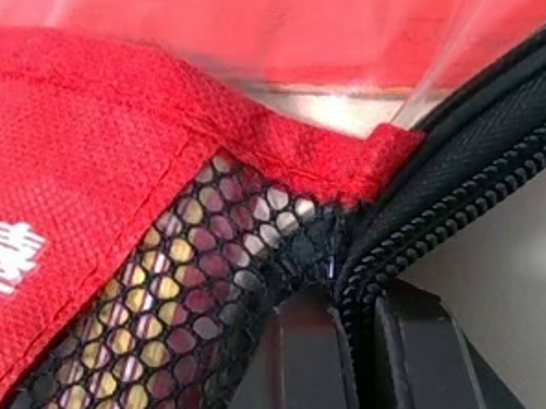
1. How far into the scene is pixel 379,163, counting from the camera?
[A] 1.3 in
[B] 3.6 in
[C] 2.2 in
[B] 3.6 in
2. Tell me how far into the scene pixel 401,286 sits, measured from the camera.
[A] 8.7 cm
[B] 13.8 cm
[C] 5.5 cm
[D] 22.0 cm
[A] 8.7 cm
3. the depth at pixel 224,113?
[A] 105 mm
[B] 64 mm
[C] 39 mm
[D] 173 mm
[A] 105 mm
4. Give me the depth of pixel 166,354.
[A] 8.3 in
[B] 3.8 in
[B] 3.8 in
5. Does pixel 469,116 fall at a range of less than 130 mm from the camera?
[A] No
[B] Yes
[B] Yes
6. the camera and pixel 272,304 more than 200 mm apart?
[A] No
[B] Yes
[A] No
